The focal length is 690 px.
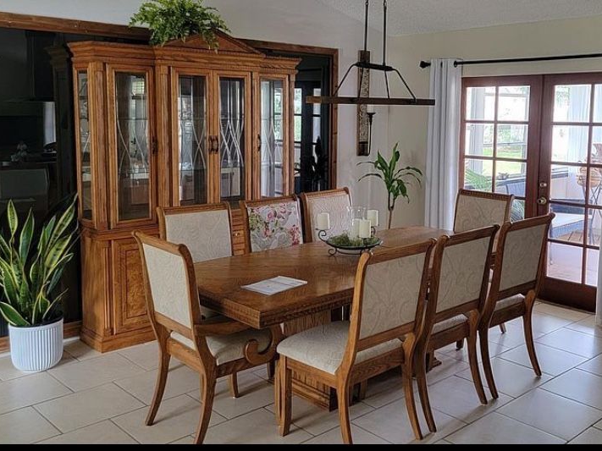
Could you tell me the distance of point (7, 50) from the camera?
4150 millimetres

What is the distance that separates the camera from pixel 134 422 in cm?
342

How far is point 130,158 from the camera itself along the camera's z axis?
4430mm

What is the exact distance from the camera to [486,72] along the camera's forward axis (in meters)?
5.72

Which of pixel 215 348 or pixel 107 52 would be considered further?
pixel 107 52

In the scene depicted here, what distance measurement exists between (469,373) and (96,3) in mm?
3296

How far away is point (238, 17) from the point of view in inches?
208

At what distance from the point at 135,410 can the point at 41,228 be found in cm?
150

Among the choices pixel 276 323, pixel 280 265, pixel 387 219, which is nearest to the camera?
pixel 276 323

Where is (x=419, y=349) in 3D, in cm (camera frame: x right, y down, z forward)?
(57, 60, 331)

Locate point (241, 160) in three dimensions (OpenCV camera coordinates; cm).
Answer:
(-43, -47, 502)

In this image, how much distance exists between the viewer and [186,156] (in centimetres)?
469

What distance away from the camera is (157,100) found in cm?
446

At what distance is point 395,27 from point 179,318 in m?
4.04

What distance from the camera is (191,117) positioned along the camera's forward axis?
468cm

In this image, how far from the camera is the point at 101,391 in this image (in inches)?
150

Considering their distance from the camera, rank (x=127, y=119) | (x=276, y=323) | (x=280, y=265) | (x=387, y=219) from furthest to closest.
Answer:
(x=387, y=219) → (x=127, y=119) → (x=280, y=265) → (x=276, y=323)

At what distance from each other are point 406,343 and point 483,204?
192 cm

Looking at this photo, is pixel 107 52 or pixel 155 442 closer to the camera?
pixel 155 442

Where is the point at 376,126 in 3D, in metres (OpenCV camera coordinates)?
(0.71, -0.93, 6.51)

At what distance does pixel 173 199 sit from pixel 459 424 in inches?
91.7

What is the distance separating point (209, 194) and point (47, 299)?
1.28m

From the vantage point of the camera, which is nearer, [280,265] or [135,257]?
[280,265]
